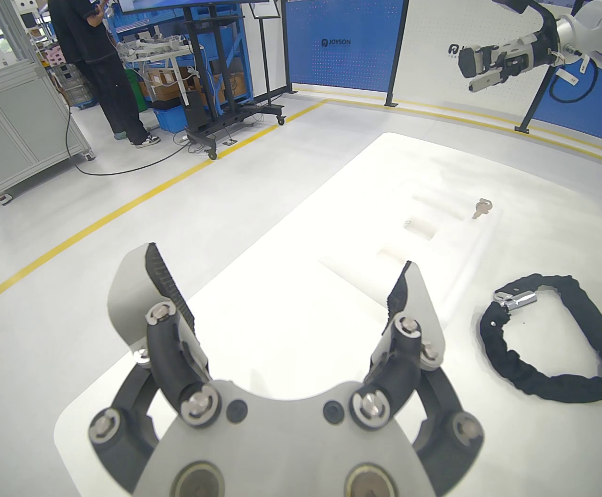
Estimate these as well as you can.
What's the z-distance of the spot at pixel (241, 358) from the camera?
[1] 464 millimetres
[2] 97 millimetres
[3] 275 millimetres
[4] 163 millimetres
3

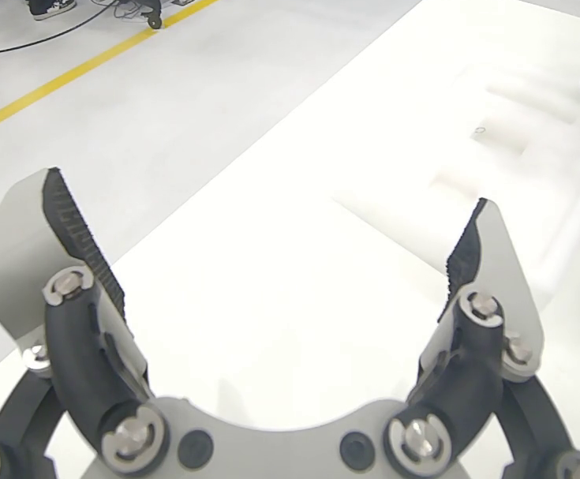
What's the z-distance of the spot at pixel (413, 443) from the camera?
[1] 134 millimetres
[2] 63 millimetres
[3] 285 millimetres
2

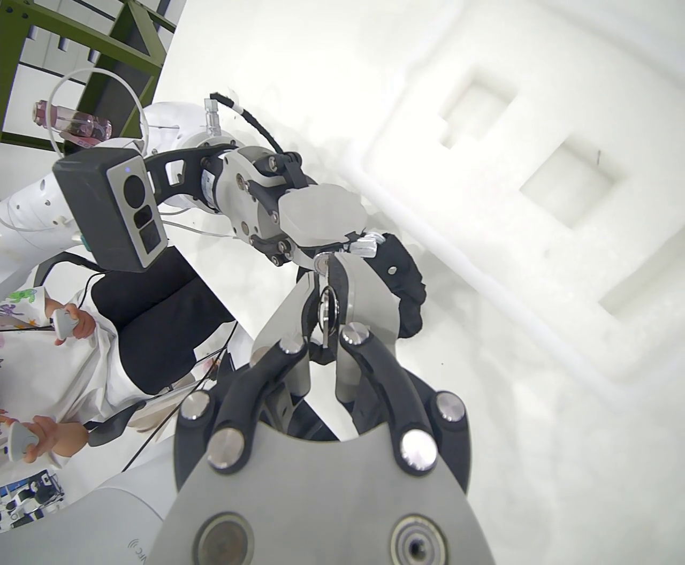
What's the z-distance of the spot at pixel (370, 245) from the camera?
[1] 79 millimetres
[2] 114 millimetres
[3] 163 millimetres
3

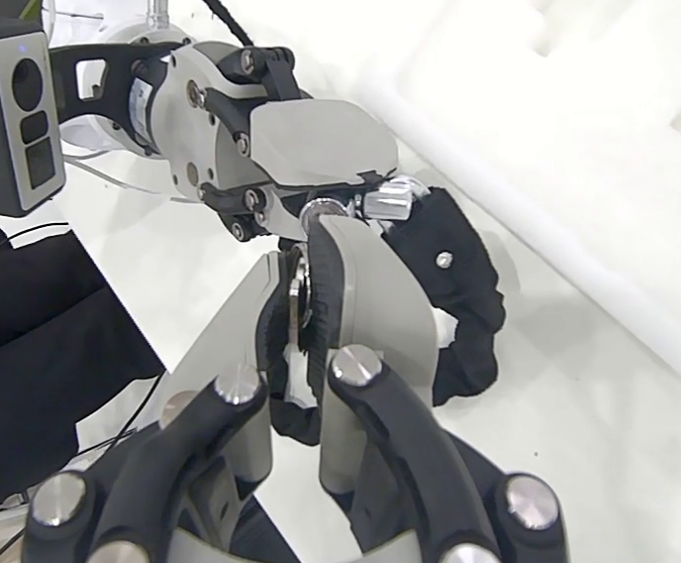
What's the z-distance of the spot at pixel (185, 346) from the camera?
[1] 267 millimetres
[2] 393 millimetres
2

